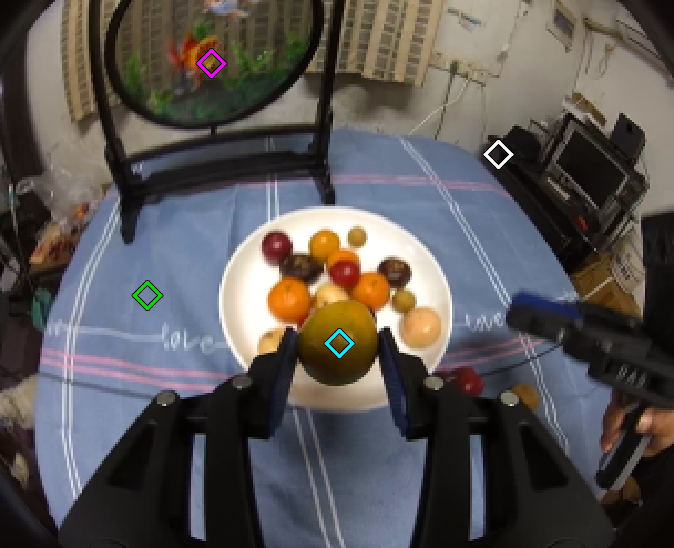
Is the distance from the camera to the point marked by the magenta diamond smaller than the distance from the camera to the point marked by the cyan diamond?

Nope.

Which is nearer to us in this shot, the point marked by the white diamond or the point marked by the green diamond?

point marked by the green diamond

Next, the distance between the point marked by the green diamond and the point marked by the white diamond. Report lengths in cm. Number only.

157.9

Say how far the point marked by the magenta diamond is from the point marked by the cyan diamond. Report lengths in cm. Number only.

36.1

